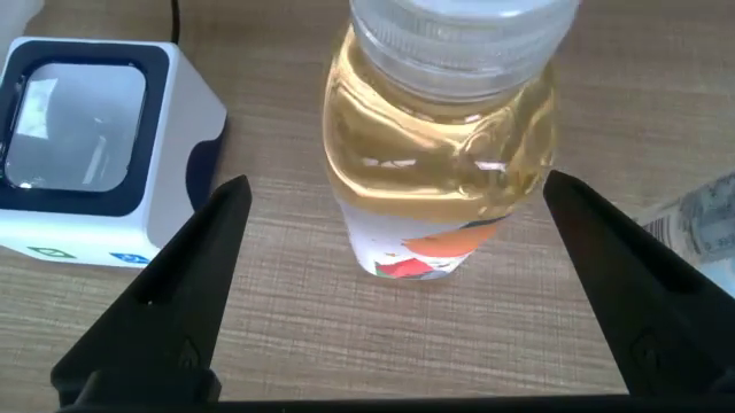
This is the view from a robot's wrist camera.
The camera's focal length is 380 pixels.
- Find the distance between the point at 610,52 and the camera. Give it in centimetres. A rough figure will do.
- 27 cm, roughly.
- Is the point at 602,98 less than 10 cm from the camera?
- No
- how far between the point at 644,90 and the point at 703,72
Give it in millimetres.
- That's roughly 48 mm.
